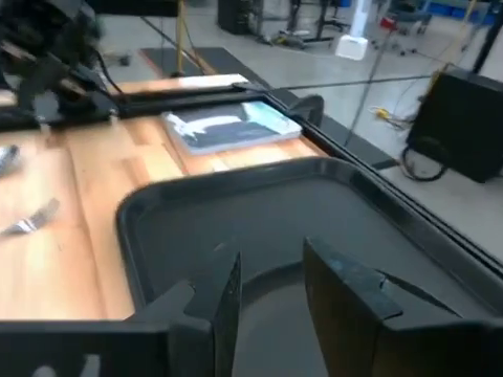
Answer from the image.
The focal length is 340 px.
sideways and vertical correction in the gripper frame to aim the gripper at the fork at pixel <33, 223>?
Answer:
25.0 centimeters to the left, 11.3 centimeters down.
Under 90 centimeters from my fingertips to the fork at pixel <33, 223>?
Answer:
Yes.
